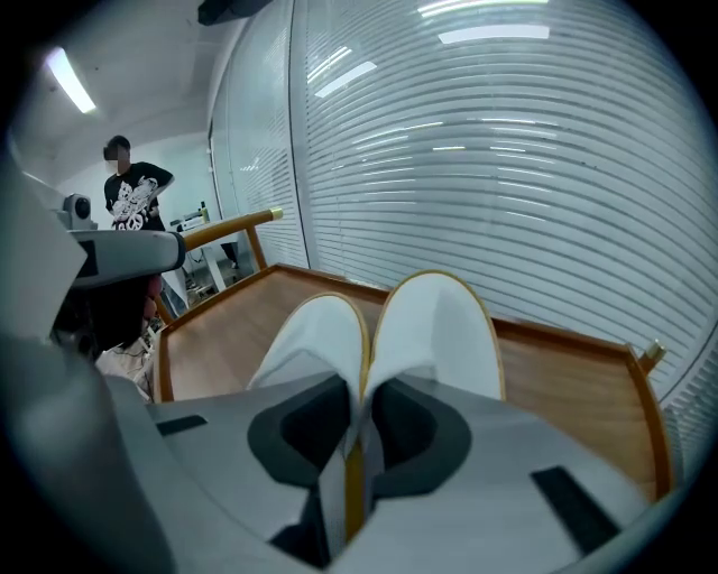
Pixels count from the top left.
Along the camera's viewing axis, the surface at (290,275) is 31.2 centimeters out.
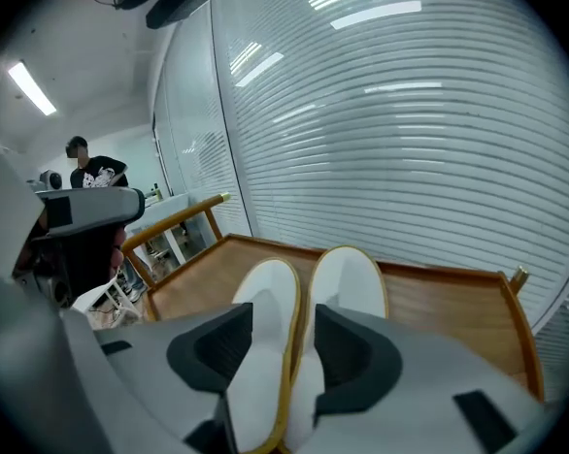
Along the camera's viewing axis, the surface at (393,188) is 25.1 centimeters out.
